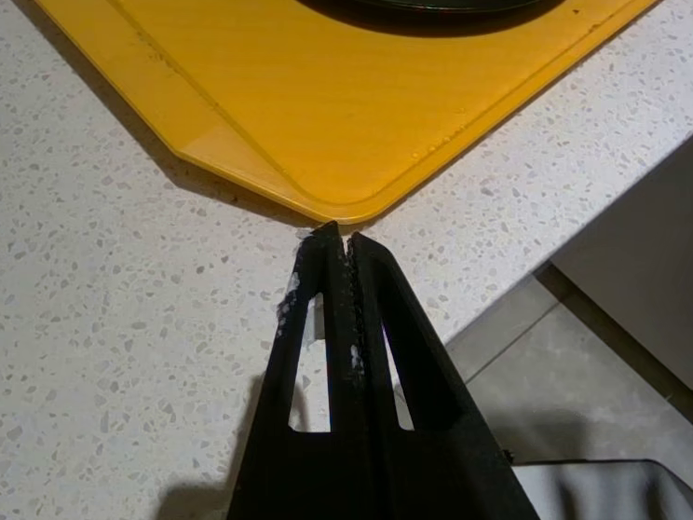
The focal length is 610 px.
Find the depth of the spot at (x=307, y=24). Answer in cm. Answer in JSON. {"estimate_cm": 31.0}
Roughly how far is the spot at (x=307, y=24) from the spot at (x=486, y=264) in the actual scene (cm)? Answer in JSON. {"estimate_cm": 15.2}
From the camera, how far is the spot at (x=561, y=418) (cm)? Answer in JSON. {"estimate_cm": 108.7}
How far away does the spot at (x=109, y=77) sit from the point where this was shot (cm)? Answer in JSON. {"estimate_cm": 25.3}
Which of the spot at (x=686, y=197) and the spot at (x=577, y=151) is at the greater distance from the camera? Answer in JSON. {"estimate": "spot at (x=686, y=197)"}
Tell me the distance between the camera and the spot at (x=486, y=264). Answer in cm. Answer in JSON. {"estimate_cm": 25.9}
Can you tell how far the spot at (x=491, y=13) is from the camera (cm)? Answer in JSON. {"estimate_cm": 30.3}
